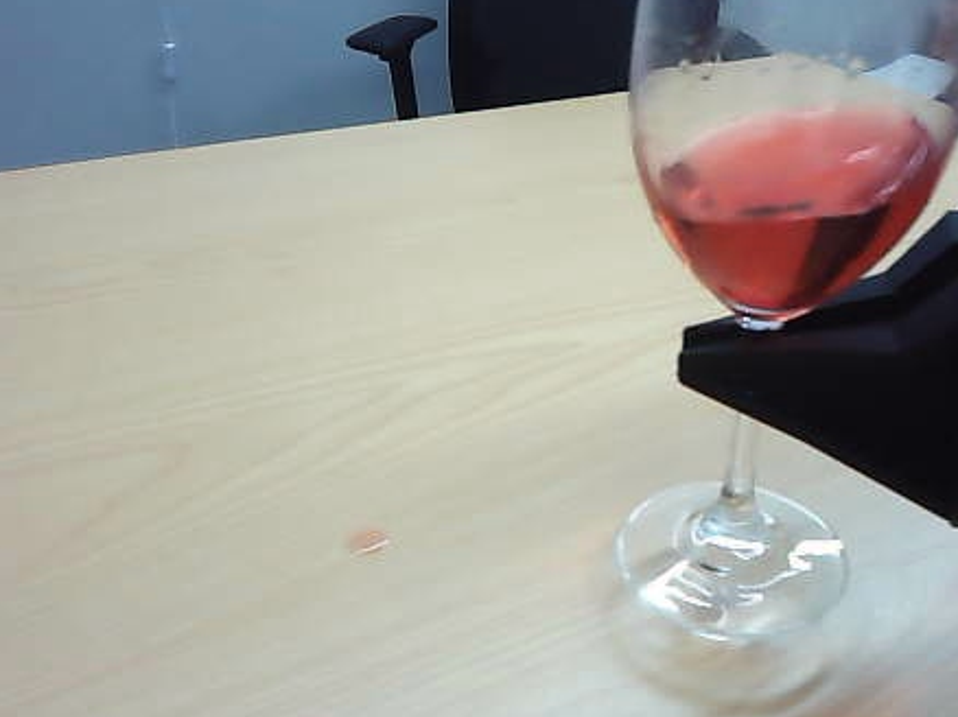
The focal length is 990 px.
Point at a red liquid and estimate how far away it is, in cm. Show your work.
Position in the image: (779, 206)
Edges: (691, 267), (916, 120)
Size in the image = √((916 − 691)² + (267 − 120)²) = 269 px
Actual size ≈ 5.9 cm
Depth = focal length × actual size ÷ size in the image = 990 × 5.9 ÷ 269 = 21.7 cm
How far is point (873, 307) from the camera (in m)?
0.269
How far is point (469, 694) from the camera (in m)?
0.291
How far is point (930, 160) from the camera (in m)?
0.220
